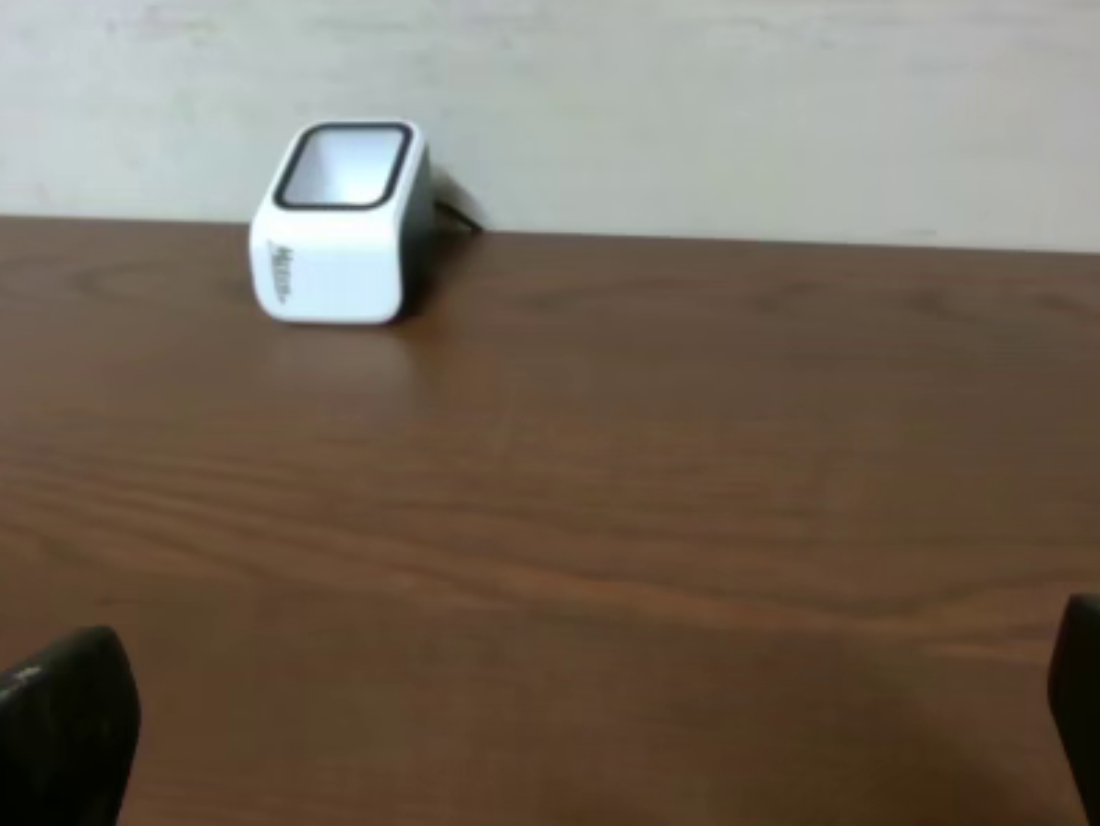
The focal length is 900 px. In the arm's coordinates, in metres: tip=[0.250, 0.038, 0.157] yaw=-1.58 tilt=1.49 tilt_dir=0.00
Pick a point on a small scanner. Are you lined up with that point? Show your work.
Small scanner: at (344, 217)
Spot straight below the gripper: below the picture
Gap right in the picture ≈ -0.131 m
Gap up in the picture ≈ 0.398 m
Picture right, in the arm's axes = (cos(yaw), sin(yaw)) = (cos(-1.58), sin(-1.58)) = (-0.009, -1.000)
Picture up, in the arm's axes = (-sin(yaw), cos(yaw)) = (1.000, -0.009)
Move = gap right · picture right + gap up · picture up = -0.131 · (-0.009, -1.000) + 0.398 · (1.000, -0.009) = (0.399, 0.127) m
New position = tip + move = (0.250, 0.038) + (0.399, 0.127) = (0.649, 0.165) m
Distance to move = √(0.399² + 0.127²) = 0.419 m
Lined up (within 0.02 m)? 0.419 ≥ 0.02, so no
